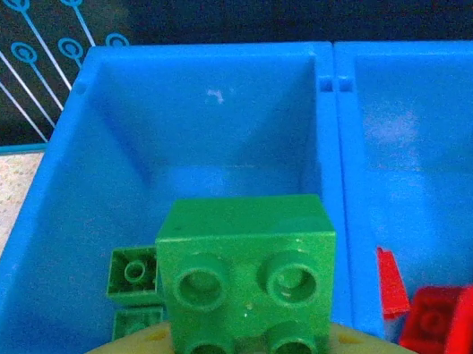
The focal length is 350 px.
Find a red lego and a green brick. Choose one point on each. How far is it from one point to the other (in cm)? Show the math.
Red lego: pixel (394, 295), depth ≈ 20.9 cm
Green brick: pixel (246, 263), depth ≈ 6.5 cm
Difference across the image ≈ 9.7 cm
Depth difference = 20.9 - 6.5 = 14.4 cm
Straight-line distance = √(difference across the image² + depth difference²) = √(9.7² + 14.4²) = 17.4 cm
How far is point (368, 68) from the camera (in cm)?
20.5
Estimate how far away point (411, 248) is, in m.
0.255
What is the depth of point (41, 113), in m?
0.317
